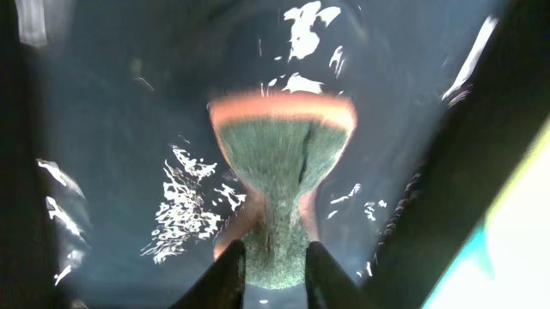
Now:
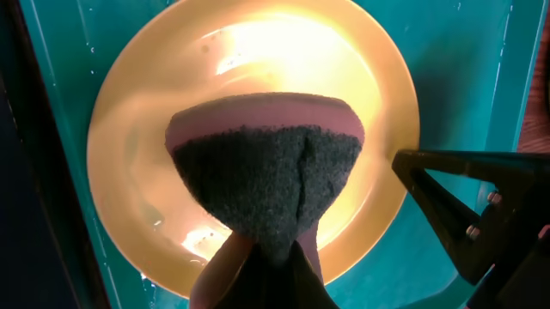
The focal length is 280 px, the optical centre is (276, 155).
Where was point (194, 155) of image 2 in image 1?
moved
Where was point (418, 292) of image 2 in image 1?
out of view
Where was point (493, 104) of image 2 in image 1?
out of view
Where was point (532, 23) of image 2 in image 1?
out of view
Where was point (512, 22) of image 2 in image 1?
out of view
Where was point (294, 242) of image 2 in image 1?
on the gripper
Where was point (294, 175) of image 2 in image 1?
moved
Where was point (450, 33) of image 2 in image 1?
out of view
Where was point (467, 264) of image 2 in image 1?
out of view
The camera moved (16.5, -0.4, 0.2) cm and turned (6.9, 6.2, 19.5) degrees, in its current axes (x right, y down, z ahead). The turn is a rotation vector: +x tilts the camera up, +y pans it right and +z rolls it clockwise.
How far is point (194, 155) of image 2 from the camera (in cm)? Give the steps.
In image 1: it moved, so can't triangulate
Estimated depth ~ 8.2 cm
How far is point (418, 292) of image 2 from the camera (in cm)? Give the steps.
In image 1: out of view, so can't triangulate
Estimated depth ~ 25.6 cm
